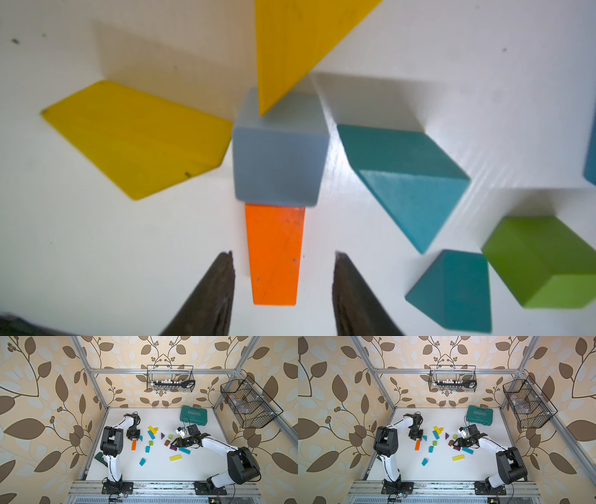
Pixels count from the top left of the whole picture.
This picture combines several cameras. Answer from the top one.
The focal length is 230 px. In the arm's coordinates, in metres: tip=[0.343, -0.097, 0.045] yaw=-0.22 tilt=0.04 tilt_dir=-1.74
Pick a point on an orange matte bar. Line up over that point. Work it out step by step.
Orange matte bar: pixel (275, 251)
Spot straight below the gripper: (283, 225)
Offset right in the image ≈ -0.005 m
Offset up in the image ≈ -0.020 m
Image right, in the arm's axes = (cos(yaw), sin(yaw)) = (cos(-0.22), sin(-0.22)) = (0.976, -0.218)
Image up, in the arm's axes = (-sin(yaw), cos(yaw)) = (0.218, 0.976)
Move = offset right * image right + offset up * image up = -0.005 * (0.976, -0.218) + (-0.020) * (0.218, 0.976) = (-0.009, -0.018) m
Goal = tip + move = (0.343, -0.097) + (-0.009, -0.018) = (0.334, -0.115) m
Distance to move = sqrt((-0.009)^2 + (-0.018)^2) = 0.02012 m
Lined up before moving (within 0.02 m)? 0.02012 >= 0.02, so no
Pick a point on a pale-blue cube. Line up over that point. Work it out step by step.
Pale-blue cube: pixel (278, 160)
Spot straight below the gripper: (283, 225)
Offset right in the image ≈ -0.001 m
Offset up in the image ≈ 0.049 m
Image right, in the arm's axes = (cos(yaw), sin(yaw)) = (cos(-0.22), sin(-0.22)) = (0.976, -0.218)
Image up, in the arm's axes = (-sin(yaw), cos(yaw)) = (0.218, 0.976)
Move = offset right * image right + offset up * image up = -0.001 * (0.976, -0.218) + 0.049 * (0.218, 0.976) = (0.010, 0.048) m
Goal = tip + move = (0.343, -0.097) + (0.010, 0.048) = (0.353, -0.049) m
Distance to move = sqrt(0.010^2 + 0.048^2) = 0.049 m
Lined up before moving (within 0.02 m)? 0.049 >= 0.02, so no
